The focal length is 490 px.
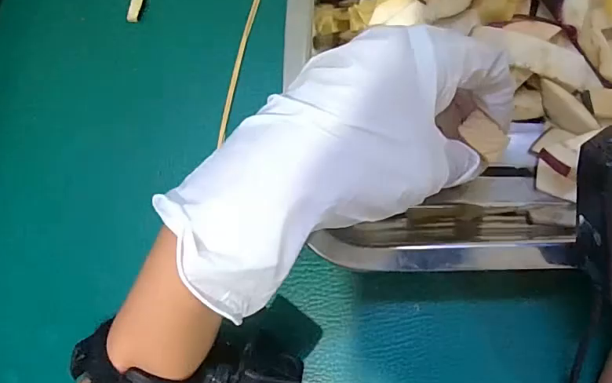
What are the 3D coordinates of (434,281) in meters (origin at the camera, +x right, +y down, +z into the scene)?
(0.069, 0.048, 0.250)

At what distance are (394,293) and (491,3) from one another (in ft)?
0.559

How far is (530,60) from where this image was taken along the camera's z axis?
0.232m

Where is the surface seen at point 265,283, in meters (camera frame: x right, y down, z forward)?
(-0.014, 0.032, 0.167)

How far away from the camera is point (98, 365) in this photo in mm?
183

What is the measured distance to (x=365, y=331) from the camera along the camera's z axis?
25.4 cm

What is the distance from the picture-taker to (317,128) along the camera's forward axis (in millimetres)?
158

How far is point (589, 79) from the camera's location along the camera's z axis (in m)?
0.236

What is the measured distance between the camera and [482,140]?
20.4 centimetres

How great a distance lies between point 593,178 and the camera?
0.509 ft

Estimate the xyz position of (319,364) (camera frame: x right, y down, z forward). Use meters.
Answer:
(0.006, 0.095, 0.256)

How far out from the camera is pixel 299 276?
26.6cm

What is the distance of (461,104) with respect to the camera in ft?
0.722

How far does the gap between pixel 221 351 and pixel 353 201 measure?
0.364ft
